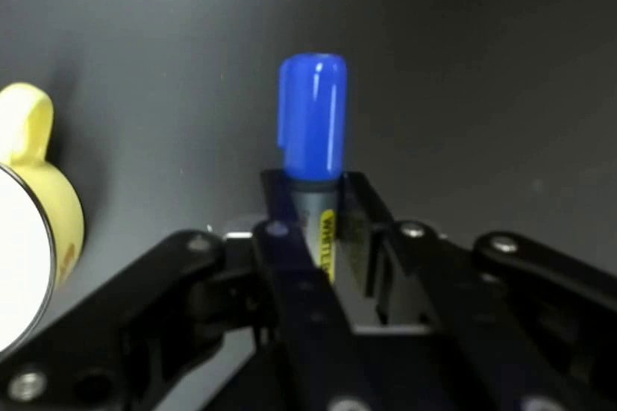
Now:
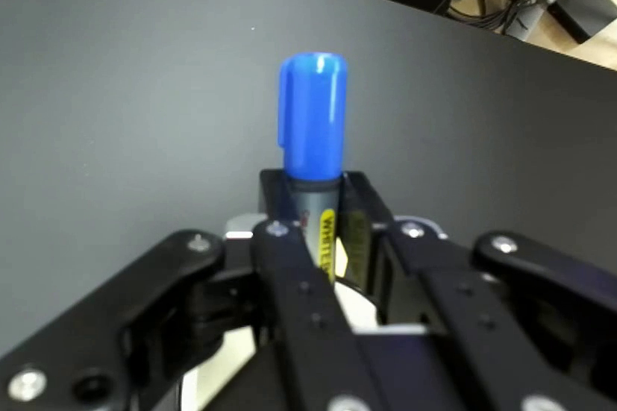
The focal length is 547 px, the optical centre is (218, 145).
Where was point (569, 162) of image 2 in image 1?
[352, 36]
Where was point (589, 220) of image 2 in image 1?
[357, 98]
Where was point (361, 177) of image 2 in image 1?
on the gripper
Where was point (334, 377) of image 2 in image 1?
on the gripper
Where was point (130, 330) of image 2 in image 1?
on the gripper
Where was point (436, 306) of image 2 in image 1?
on the gripper
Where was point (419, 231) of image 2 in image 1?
on the gripper
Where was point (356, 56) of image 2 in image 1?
out of view
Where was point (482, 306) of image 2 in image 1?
on the gripper
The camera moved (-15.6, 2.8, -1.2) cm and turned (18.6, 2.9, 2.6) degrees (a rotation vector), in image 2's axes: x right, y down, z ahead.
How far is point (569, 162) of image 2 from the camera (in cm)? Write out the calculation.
In image 1: (352, 36)
Lens distortion: small
Corrected for the turn = (352, 36) rotated by (-18.6, -2.9, -2.6) degrees = (320, 210)
Disparity in x = 320 - 569 = -249 px
Pixels from centre = 320 - 218 = 102 px
Depth = (focal length * move right - pixels from centre * move ahead) / disparity = (547 * (-15.6) - 102 * (-1.2)) / (-249) = (-8533.2 - (-122.4)) / (-249) = -8410.8 / (-249) = 33.8 cm
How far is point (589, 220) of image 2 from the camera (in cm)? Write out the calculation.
In image 1: (357, 98)
Lens distortion: small
Corrected for the turn = (357, 98) rotated by (-18.6, -2.9, -2.6) degrees = (332, 272)
Disparity in x = 332 - 589 = -257 px
Pixels from centre = 332 - 218 = 114 px
Depth = (focal length * move right - pixels from centre * move ahead) / disparity = (547 * (-15.6) - 114 * (-1.2)) / (-257) = (-8533.2 - (-136.8)) / (-257) = -8396.4 / (-257) = 32.7 cm
